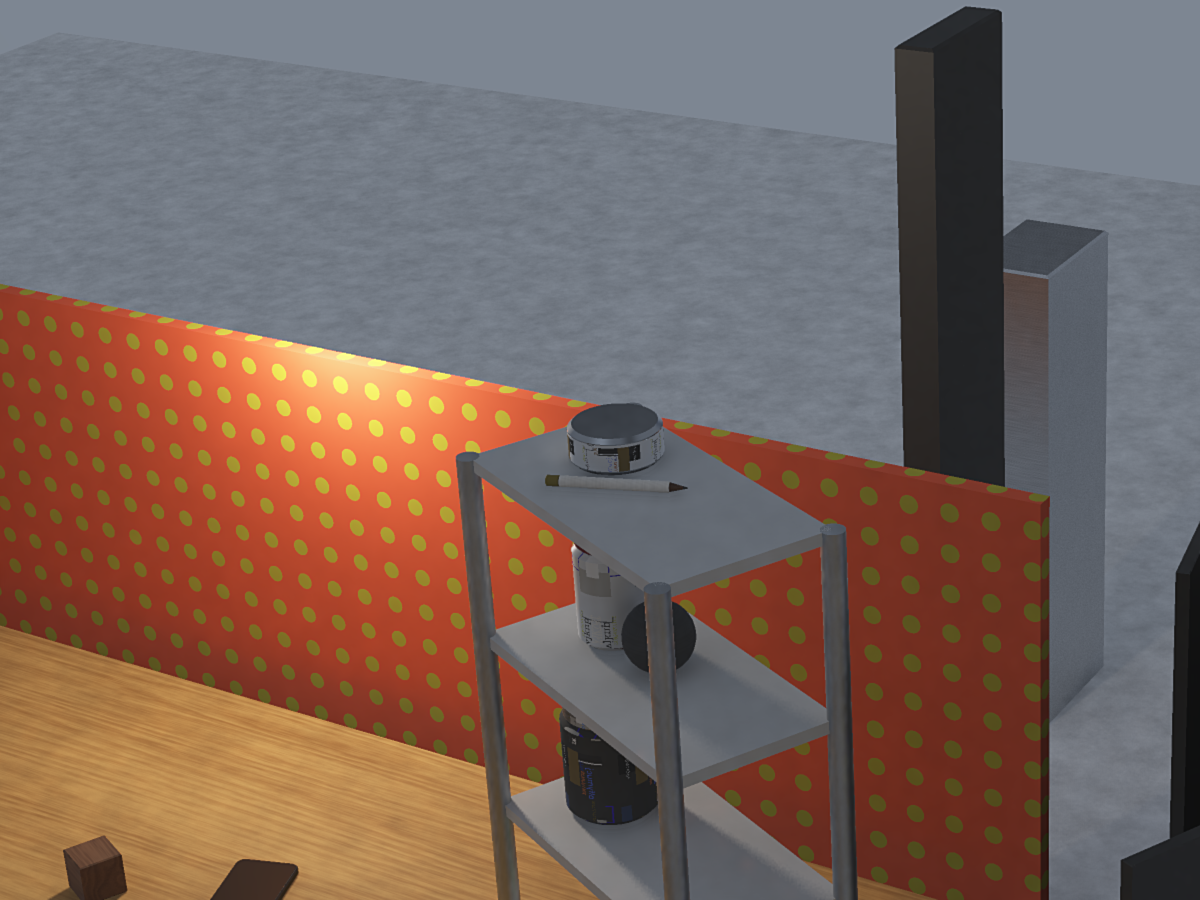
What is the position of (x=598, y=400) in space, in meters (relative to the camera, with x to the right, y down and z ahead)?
(-0.003, -0.105, 5.830)

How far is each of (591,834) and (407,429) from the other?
0.625m

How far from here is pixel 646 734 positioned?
7.733ft

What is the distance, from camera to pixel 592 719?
2386 millimetres

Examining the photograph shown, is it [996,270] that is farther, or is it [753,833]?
[996,270]

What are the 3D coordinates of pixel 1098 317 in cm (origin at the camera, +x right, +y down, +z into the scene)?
(78.8, -20.9, 436.0)

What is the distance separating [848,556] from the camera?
273.6 centimetres

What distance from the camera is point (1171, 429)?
5.507 meters

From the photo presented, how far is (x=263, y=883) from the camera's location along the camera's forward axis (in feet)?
9.348

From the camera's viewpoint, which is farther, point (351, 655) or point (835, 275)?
point (835, 275)

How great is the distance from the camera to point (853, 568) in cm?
273.9

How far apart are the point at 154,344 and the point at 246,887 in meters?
0.680

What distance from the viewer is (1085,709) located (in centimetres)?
453.4

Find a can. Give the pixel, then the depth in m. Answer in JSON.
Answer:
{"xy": [615, 439], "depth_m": 2.397}

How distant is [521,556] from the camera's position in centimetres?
298.5

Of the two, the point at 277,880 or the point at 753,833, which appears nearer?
the point at 753,833

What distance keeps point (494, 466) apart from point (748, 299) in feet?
12.784

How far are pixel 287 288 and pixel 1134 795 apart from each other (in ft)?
9.572
